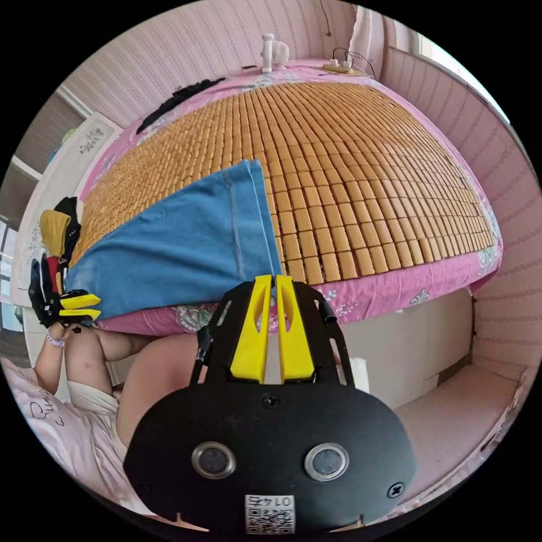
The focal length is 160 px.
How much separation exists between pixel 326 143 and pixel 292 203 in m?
0.200

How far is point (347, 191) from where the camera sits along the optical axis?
0.252m

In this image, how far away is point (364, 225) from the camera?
0.233 m

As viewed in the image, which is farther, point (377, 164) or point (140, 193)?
point (140, 193)

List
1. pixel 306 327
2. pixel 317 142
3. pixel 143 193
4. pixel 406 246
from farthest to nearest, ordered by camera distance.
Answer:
pixel 143 193
pixel 317 142
pixel 406 246
pixel 306 327

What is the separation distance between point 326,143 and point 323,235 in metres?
0.248

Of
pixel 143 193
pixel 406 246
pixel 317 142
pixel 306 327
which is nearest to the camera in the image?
pixel 306 327

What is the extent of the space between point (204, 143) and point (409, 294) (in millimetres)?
647

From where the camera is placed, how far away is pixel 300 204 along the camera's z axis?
26.2 centimetres

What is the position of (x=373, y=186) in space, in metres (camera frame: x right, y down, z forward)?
(0.197, -0.173, 0.239)

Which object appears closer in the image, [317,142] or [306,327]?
[306,327]

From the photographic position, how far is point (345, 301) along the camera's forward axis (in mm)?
231

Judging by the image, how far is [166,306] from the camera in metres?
0.275

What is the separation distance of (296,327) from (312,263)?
178 mm

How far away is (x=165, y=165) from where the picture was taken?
385 millimetres

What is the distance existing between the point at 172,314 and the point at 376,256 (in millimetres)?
390

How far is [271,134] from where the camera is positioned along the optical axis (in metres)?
0.318

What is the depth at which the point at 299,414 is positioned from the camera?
0.039 meters

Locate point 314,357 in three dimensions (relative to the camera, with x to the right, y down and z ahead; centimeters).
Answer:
(1.9, 3.5, 6.3)

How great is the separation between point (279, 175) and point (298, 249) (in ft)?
0.542

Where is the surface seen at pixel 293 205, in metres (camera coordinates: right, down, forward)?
(0.040, -0.125, 0.263)

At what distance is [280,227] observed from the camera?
264 millimetres
